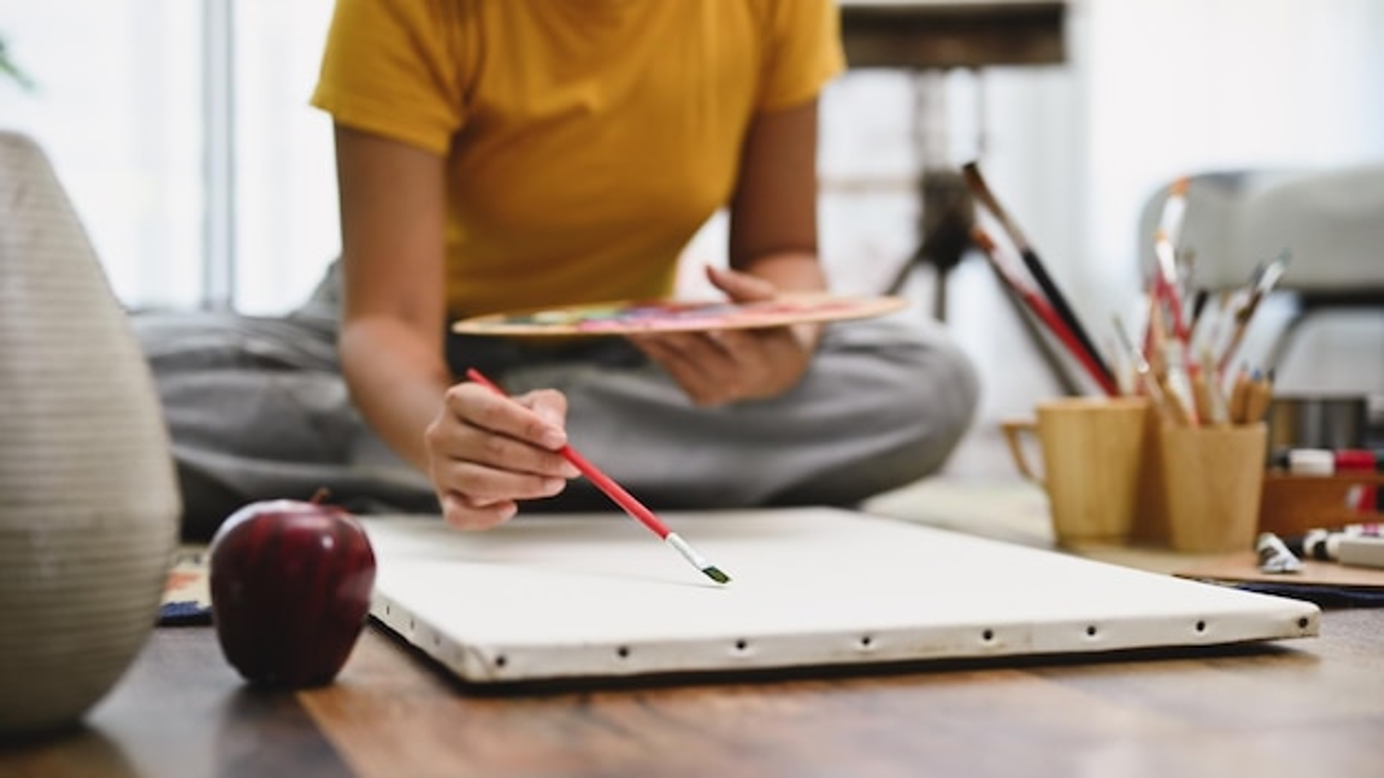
Query: What's the camera-distance offset of the gray pant @ (x=617, y=414) beyond the paintbrush @ (x=624, y=498)? I need it in m.
Result: 0.68 metres
Query: Say how far the paintbrush @ (x=624, y=498) is from the blank white canvas @ (x=777, y=595). I need it in m.
Result: 0.10 metres
Query: I want to know how far the wooden pencil cup @ (x=1086, y=465) is from the camera. I need it in m.
Result: 1.61 metres
Query: At what distance from the camera does the red apple @ (x=290, y=591) appear? I need it in m.
Result: 1.02 metres
